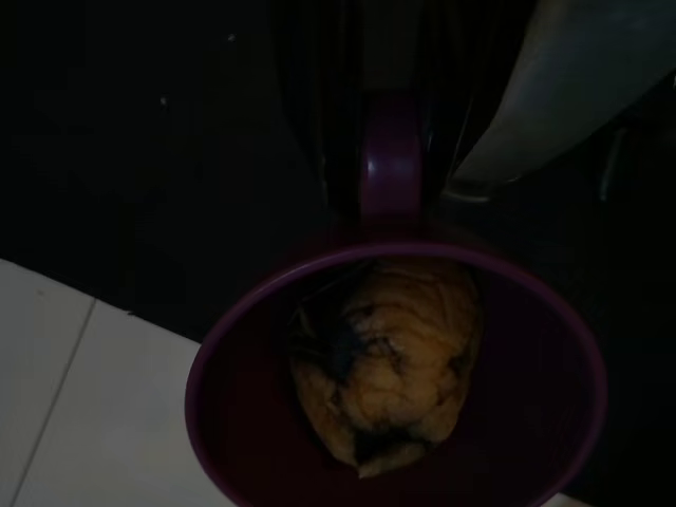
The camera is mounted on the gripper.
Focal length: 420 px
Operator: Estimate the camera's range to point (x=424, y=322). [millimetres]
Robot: Somewhere near 97 mm.
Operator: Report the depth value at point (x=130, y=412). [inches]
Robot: About 15.5 in from the camera.
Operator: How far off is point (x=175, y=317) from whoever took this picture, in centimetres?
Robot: Its depth is about 40.7 cm.
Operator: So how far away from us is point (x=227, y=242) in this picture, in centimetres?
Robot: About 40.1 cm from the camera.
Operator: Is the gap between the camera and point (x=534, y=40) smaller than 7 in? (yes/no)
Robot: yes
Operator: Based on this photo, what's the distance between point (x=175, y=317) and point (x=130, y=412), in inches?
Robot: I'd say 3.9 in.
